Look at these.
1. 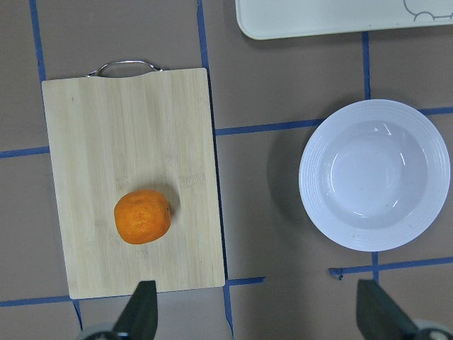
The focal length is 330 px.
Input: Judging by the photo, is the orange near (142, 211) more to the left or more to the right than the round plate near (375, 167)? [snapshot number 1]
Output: left
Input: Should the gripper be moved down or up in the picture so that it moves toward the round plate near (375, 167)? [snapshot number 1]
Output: up
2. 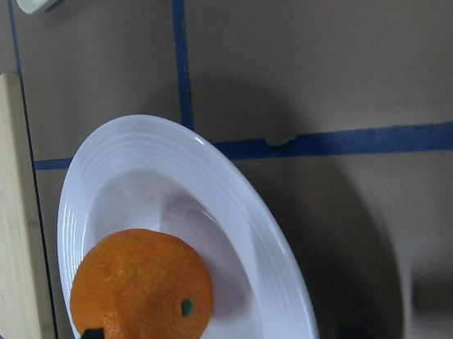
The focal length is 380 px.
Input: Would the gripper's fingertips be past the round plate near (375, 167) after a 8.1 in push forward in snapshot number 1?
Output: no
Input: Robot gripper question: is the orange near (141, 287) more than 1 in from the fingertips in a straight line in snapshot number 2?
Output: yes
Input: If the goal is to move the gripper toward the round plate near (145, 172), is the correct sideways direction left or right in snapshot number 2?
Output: left
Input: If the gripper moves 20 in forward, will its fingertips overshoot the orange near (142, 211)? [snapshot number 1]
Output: yes
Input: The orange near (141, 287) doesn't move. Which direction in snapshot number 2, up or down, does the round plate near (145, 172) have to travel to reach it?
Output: down
